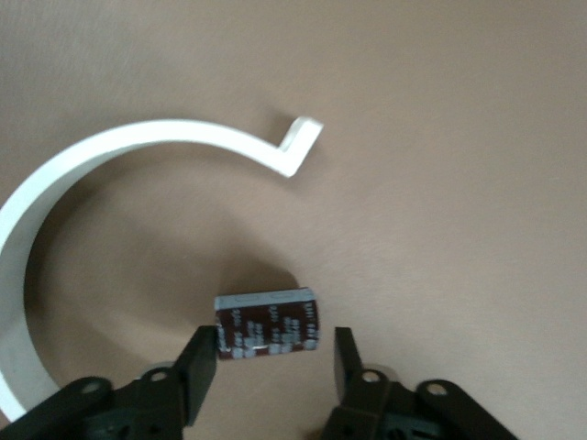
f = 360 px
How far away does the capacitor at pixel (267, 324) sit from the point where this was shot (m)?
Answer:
0.147 m.
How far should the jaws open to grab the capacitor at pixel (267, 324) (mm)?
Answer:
27 mm.
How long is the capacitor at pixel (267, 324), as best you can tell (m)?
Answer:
0.042 m.
